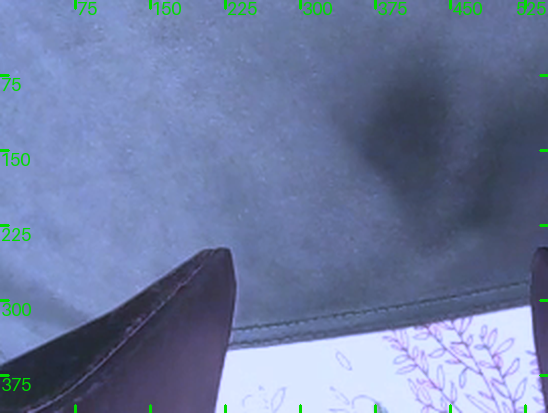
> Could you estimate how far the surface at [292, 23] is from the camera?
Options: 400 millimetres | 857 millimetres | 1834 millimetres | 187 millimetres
187 millimetres
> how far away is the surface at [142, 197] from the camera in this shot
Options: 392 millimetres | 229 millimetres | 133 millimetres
229 millimetres
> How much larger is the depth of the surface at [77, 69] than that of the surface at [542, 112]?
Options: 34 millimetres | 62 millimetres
62 millimetres
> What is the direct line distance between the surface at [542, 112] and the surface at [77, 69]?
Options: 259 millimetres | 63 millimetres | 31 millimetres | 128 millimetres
128 millimetres
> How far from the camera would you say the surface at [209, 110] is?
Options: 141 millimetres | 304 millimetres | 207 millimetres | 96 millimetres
207 millimetres
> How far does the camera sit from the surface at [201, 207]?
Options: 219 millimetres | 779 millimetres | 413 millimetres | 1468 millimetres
219 millimetres
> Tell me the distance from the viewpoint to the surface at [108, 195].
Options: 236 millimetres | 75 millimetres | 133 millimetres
236 millimetres
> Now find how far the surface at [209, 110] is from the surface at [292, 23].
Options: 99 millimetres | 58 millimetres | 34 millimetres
34 millimetres
